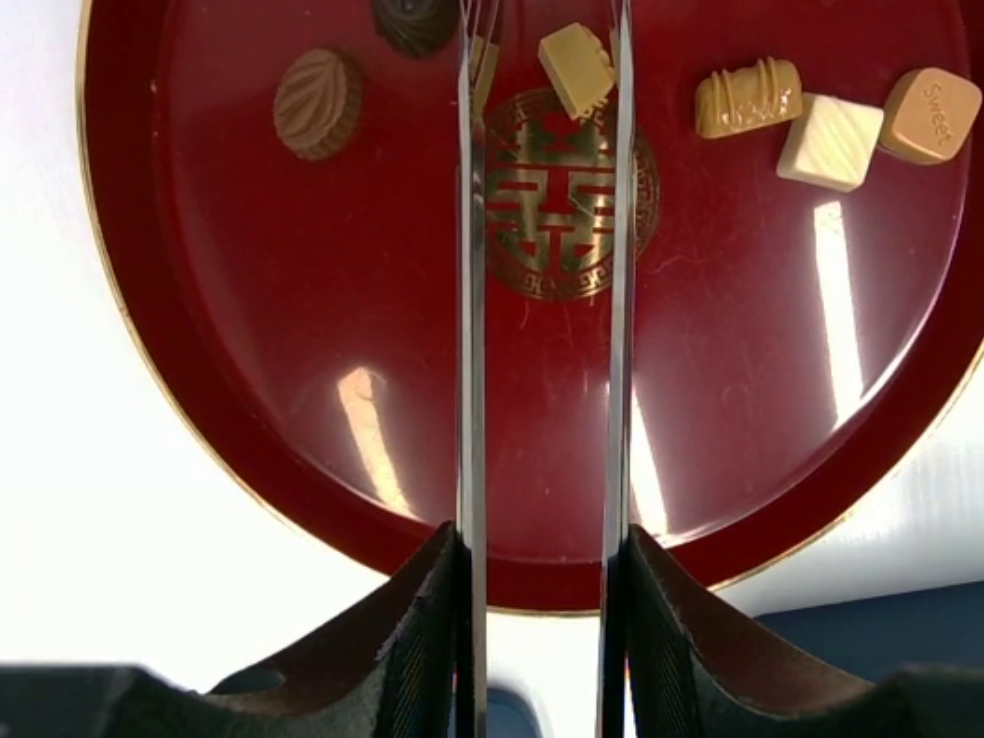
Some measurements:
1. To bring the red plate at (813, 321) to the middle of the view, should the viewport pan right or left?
Right.
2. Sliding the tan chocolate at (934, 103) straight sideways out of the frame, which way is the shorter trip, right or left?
Right.
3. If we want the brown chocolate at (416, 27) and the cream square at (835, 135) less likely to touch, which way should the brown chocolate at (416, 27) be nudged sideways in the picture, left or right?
Left.
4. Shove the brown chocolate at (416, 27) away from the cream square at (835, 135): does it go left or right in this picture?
Left.
